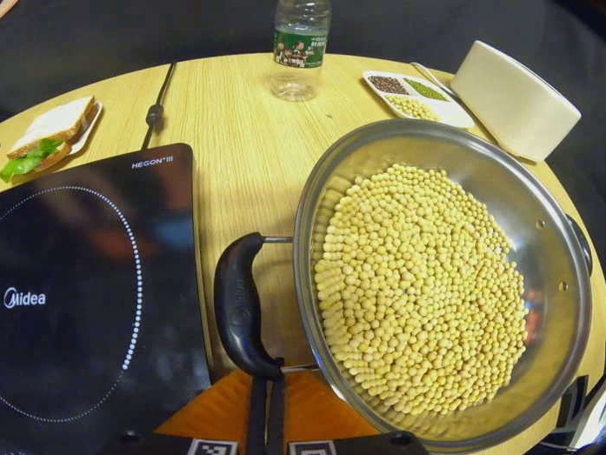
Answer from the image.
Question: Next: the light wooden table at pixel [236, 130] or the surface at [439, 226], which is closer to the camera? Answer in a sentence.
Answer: The closer one is the surface at [439, 226].

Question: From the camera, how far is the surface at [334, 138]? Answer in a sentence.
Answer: The depth is 0.292 metres.

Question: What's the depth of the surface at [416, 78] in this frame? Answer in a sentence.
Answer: It's roughly 0.413 metres from the lens.

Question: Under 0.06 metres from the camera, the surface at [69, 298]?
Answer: no

